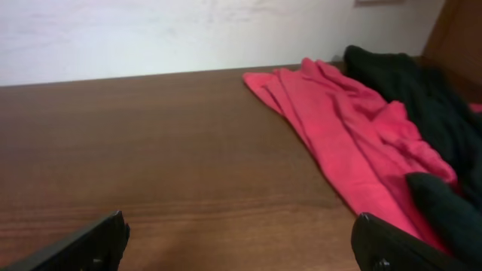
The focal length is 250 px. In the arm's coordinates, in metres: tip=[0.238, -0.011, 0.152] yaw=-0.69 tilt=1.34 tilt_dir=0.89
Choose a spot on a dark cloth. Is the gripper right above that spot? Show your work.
Dark cloth: pixel (457, 226)
Where the gripper would land: below the image
Gap right in the image ≈ 0.196 m
Gap up in the image ≈ 0.071 m
Image right, in the arm's axes = (cos(yaw), sin(yaw)) = (cos(-0.69), sin(-0.69)) = (0.771, -0.637)
Image up, in the arm's axes = (-sin(yaw), cos(yaw)) = (0.637, 0.771)
Move = gap right × image right + gap up × image up = 0.196 × (0.771, -0.637) + 0.071 × (0.637, 0.771) = (0.196, -0.070) m
Goal = tip + move = (0.238, -0.011) + (0.196, -0.070) = (0.434, -0.081) m
Length of the move = √(0.196² + (-0.070)²) = 0.208 m
Lined up (within 0.02 m)? 0.208 ≥ 0.02, so no
